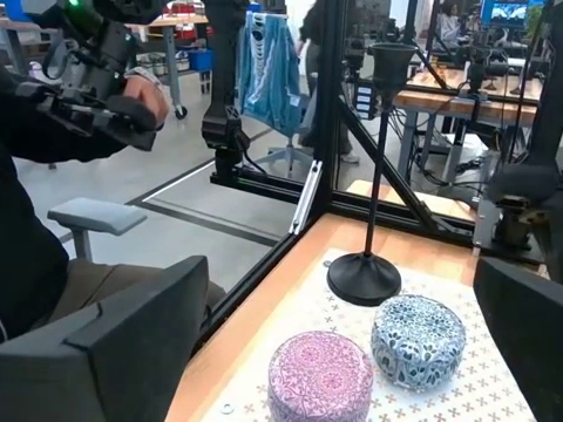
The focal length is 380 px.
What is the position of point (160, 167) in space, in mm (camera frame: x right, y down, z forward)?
(-968, -356, 3138)

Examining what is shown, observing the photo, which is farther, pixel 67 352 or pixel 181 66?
pixel 181 66

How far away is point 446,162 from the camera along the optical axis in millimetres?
2900

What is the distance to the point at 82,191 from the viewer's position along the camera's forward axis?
273.7 cm

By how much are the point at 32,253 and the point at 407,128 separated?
1.671 metres

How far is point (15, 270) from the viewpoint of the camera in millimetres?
674

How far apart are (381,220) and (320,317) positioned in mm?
457

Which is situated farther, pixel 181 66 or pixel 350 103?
pixel 181 66

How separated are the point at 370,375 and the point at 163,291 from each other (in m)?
0.172

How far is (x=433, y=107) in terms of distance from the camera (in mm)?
1731

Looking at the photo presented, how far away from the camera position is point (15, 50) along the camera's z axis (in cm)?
343.7

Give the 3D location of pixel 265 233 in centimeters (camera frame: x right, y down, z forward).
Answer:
(-8.7, 13.3, 226.0)

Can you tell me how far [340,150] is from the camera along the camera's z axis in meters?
0.737

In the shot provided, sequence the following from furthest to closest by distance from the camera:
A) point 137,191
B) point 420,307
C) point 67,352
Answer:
1. point 137,191
2. point 420,307
3. point 67,352

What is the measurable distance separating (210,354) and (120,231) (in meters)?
0.504

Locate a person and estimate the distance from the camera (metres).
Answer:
(7, 176), 0.666 metres

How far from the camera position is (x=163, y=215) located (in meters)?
2.472

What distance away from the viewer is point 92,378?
0.062 meters
